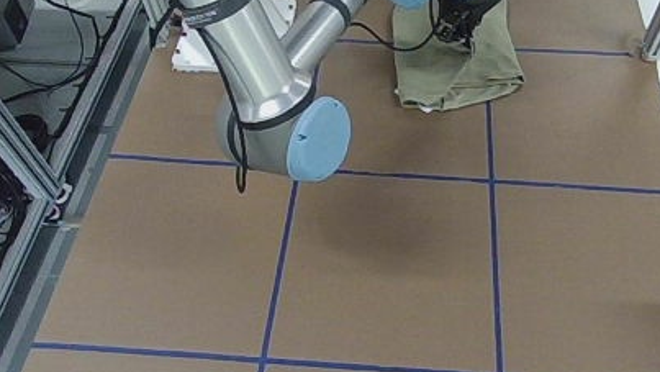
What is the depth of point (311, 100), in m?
0.796
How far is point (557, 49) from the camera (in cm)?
146.2
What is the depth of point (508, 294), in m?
1.091
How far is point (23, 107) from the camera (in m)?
2.310
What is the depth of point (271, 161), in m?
0.828
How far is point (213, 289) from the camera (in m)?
1.094
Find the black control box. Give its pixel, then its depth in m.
(0, 23), 2.422 m
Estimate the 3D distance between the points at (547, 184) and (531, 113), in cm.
19.4
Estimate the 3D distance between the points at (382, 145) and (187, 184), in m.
0.409
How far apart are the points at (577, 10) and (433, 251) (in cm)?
81.8
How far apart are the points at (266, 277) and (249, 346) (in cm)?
13.3
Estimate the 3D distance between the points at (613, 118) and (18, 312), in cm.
190.5
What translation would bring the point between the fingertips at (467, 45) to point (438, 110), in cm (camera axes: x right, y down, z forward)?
-6.0, 13.6, 4.1
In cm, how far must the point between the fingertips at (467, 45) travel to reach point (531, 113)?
21.0
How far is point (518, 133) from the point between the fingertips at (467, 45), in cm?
22.0
